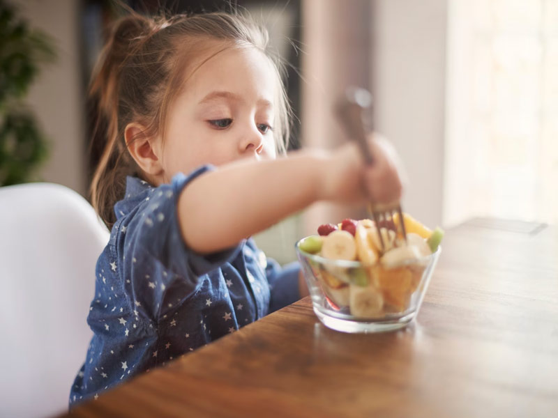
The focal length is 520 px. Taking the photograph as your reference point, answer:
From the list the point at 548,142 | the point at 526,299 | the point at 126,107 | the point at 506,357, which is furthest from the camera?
the point at 548,142

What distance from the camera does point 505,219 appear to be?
48.1 inches

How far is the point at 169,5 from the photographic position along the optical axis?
3.72m

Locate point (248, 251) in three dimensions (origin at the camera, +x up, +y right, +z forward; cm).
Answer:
(-8, -6, 101)

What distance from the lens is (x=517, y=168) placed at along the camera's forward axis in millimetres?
2430

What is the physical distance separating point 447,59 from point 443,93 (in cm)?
15

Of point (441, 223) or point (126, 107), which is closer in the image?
point (126, 107)

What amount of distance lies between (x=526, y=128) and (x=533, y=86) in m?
0.19

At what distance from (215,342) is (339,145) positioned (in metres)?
2.39

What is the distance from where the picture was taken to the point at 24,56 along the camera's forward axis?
2.91 metres

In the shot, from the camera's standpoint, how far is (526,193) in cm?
241

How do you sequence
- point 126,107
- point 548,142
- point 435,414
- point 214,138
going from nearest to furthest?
point 435,414, point 214,138, point 126,107, point 548,142

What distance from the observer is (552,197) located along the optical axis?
233cm

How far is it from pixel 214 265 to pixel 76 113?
4.11 metres

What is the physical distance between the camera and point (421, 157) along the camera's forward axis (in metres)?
2.49

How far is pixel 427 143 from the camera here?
2467 millimetres

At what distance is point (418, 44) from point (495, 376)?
223 centimetres

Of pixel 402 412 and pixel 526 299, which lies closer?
pixel 402 412

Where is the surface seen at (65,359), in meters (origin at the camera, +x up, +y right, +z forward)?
(-0.28, -0.40, 0.97)

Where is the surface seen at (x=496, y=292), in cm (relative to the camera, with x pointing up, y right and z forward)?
(-11, 29, 69)

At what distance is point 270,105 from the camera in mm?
859

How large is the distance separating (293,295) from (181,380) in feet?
1.90

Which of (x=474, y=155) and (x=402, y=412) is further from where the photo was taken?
(x=474, y=155)
